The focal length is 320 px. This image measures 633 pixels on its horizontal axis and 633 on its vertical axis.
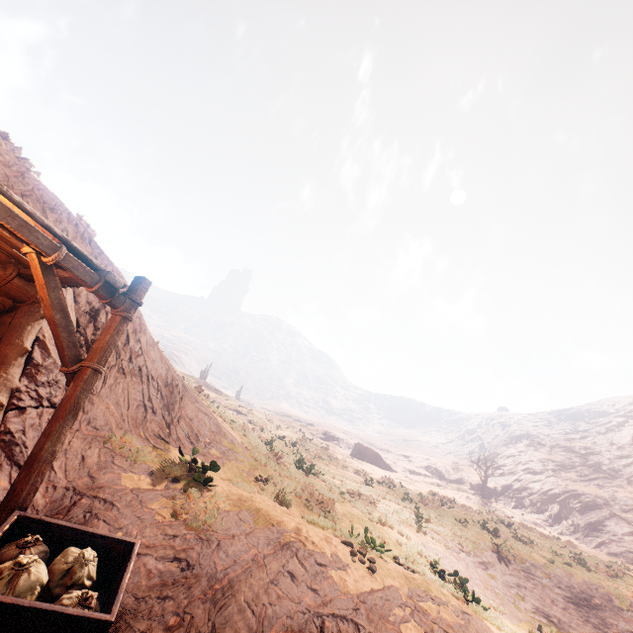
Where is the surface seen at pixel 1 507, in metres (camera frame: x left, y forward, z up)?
(3.98, 4.00, -2.42)

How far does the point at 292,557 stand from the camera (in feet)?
17.0

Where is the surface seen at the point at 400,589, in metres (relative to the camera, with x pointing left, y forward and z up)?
(-1.41, 5.35, -4.62)

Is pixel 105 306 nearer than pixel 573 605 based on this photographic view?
Yes

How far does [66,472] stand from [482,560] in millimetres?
16487

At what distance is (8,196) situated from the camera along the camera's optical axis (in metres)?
3.80

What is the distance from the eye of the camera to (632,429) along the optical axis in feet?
194

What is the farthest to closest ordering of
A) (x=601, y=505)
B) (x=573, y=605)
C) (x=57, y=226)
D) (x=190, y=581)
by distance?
(x=601, y=505) > (x=573, y=605) > (x=57, y=226) > (x=190, y=581)

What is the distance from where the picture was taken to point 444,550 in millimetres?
13195

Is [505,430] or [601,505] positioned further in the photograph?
[505,430]

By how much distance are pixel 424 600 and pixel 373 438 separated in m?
75.8

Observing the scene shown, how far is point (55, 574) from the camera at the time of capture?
3.50 m

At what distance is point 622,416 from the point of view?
65.2 metres

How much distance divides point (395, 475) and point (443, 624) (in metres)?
40.4

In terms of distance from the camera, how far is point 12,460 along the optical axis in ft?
15.9

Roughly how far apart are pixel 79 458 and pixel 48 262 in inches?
152

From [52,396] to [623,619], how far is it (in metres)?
22.4

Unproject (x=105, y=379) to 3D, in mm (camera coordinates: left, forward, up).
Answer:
(4902, 7348, -1458)

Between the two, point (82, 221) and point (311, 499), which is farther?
point (82, 221)

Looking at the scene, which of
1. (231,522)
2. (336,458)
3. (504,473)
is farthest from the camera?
(504,473)

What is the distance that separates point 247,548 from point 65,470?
3468 millimetres

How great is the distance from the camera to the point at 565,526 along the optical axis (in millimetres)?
36625

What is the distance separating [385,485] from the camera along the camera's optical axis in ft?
86.5
